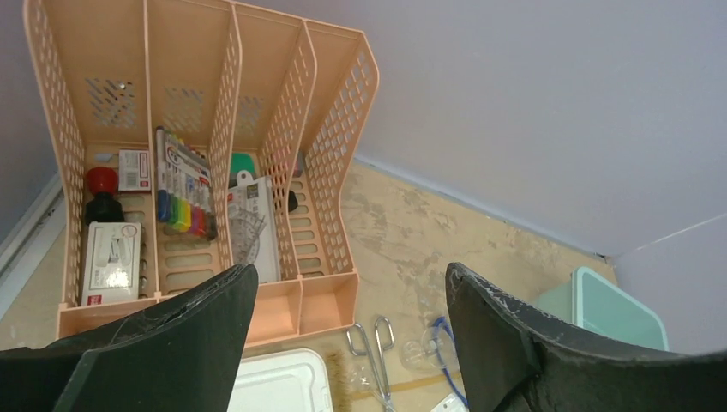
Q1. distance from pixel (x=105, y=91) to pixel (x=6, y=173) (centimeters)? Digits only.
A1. 14.1

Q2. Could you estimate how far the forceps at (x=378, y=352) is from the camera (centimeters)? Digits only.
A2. 56.1

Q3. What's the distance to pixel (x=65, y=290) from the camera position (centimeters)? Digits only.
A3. 35.9

